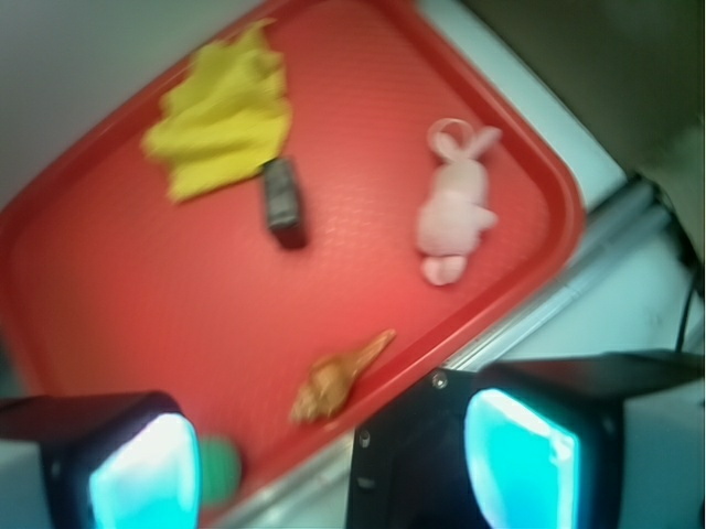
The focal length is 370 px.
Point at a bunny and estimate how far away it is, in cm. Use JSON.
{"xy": [455, 215], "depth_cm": 22.0}
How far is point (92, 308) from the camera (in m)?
0.274
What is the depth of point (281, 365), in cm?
25.3
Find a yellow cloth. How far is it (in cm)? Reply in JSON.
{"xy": [226, 121], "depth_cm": 26.9}
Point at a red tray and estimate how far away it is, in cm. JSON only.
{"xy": [130, 291], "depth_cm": 27.3}
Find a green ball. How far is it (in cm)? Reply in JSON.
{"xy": [222, 468], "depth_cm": 21.7}
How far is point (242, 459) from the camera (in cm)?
24.7
